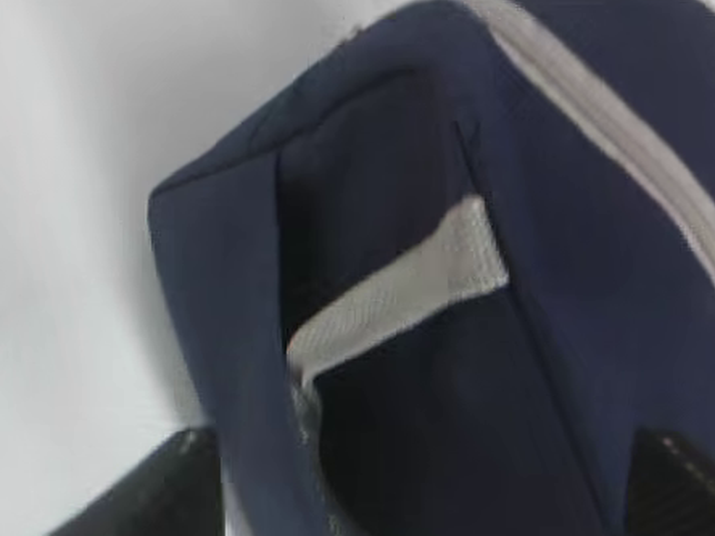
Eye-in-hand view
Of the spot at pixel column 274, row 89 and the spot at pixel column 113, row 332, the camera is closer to the spot at pixel column 113, row 332.
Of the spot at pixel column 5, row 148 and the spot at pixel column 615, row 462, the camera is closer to the spot at pixel column 615, row 462.
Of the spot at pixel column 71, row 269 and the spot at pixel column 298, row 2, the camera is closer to the spot at pixel column 71, row 269.
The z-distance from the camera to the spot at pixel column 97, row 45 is 0.340 m.
